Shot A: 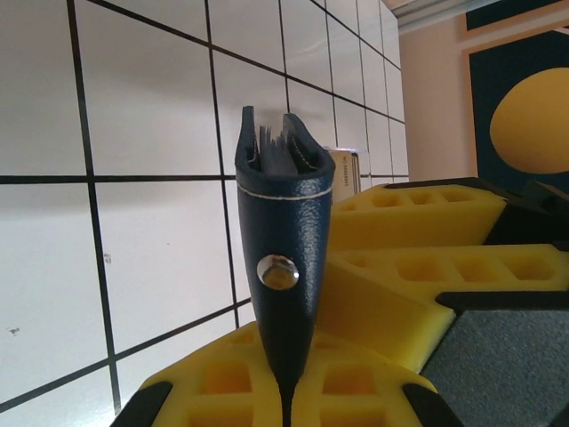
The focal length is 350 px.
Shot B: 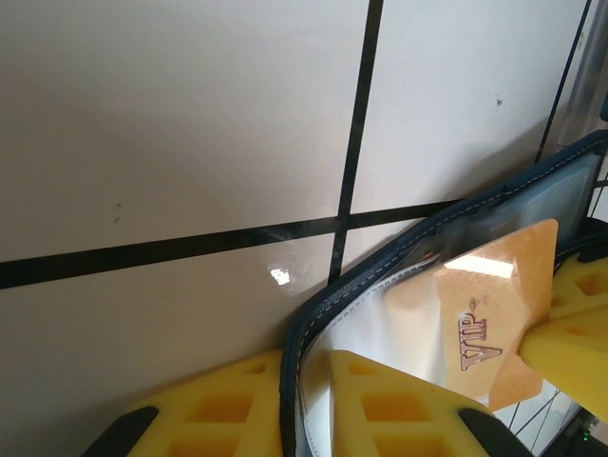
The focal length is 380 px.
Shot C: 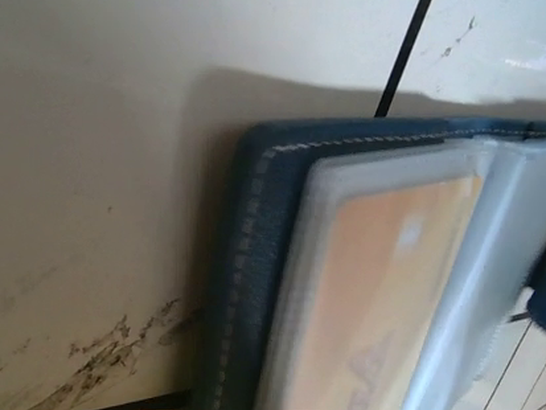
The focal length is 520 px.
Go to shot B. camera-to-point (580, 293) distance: 12.8 centimeters
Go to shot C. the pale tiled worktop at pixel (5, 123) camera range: 5.3 centimeters
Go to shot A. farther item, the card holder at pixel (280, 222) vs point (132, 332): Point (132, 332)
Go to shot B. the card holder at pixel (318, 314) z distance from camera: 8.9 centimeters
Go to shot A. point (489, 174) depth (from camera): 65.7 centimeters
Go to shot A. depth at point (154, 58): 22.4 centimeters
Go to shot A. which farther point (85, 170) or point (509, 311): Point (85, 170)
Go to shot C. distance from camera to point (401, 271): 11.0 centimeters
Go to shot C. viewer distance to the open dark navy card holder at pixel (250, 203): 7.4 centimeters
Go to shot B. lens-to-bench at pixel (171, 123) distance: 5.8 centimeters
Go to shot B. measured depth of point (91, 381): 6.4 centimeters
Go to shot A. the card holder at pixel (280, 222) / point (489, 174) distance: 72.2 centimeters
